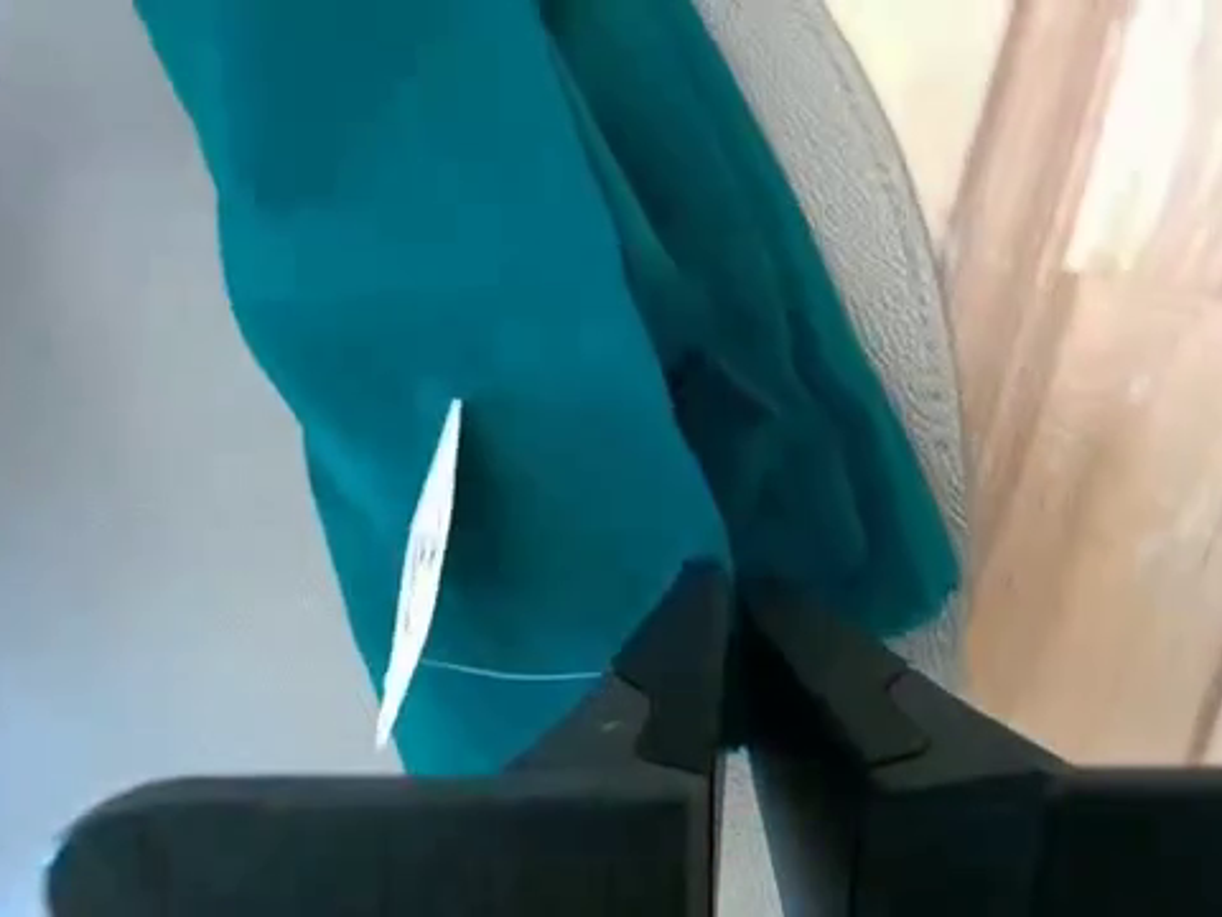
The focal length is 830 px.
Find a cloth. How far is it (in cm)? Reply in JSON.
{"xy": [586, 383], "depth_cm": 14.4}
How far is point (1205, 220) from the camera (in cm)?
12.4
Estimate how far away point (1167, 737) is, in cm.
12.4
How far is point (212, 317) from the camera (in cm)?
21.1
